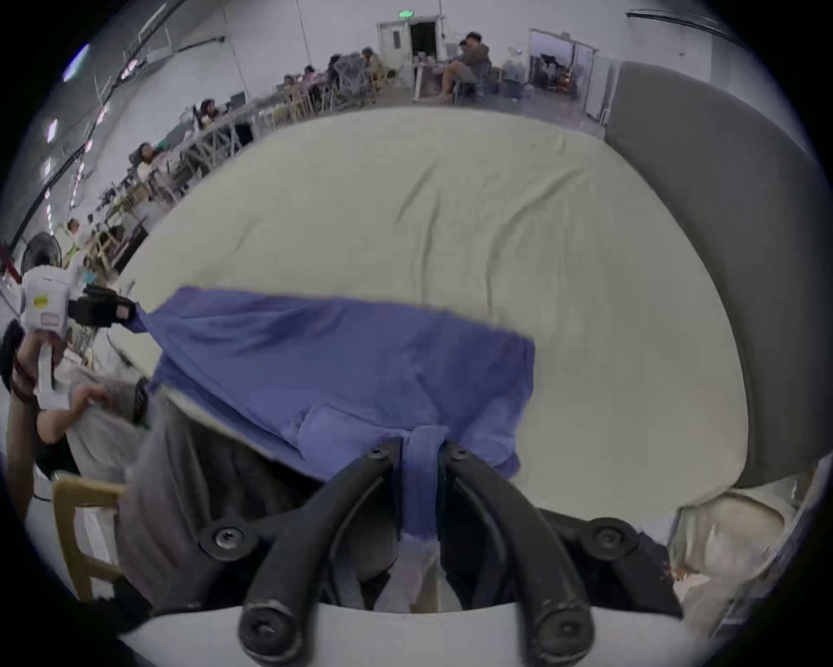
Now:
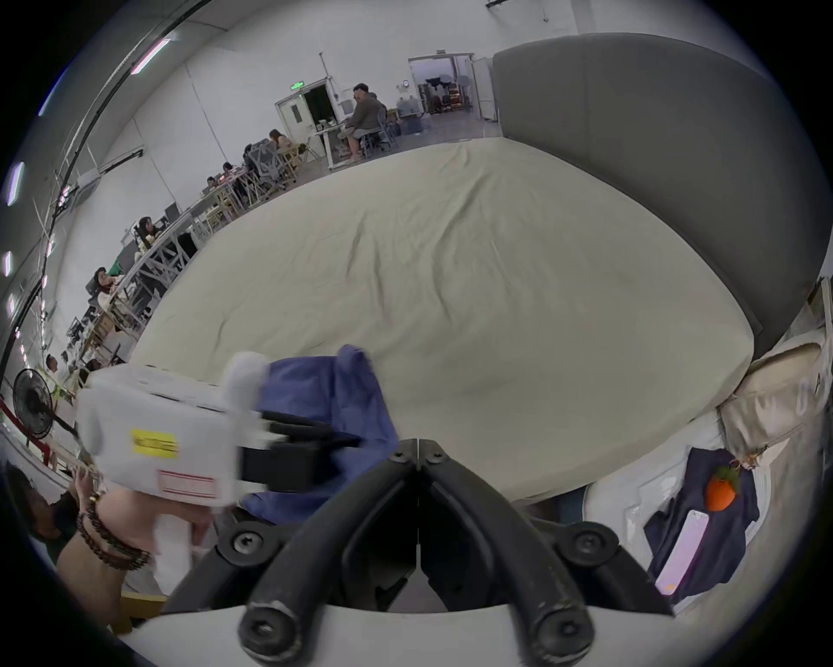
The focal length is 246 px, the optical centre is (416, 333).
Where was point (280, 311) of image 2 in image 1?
[316, 232]
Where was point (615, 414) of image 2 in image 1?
[602, 479]
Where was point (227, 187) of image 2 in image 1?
[303, 89]
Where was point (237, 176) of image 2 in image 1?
[316, 81]
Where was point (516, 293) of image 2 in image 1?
[566, 313]
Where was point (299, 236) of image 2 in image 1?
[360, 159]
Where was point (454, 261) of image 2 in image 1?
[516, 249]
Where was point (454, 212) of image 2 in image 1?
[531, 196]
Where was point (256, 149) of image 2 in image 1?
[344, 61]
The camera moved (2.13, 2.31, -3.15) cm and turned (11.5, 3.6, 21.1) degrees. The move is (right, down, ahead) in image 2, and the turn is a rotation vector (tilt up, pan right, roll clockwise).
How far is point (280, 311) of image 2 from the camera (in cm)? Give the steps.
Same point in image 1: (316, 232)
Lens distortion: too large to triangulate
Depth by eye ≈ 42.8 cm
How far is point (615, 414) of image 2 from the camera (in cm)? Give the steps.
Same point in image 1: (602, 479)
Lens distortion: too large to triangulate
Depth by eye ≈ 20.1 cm
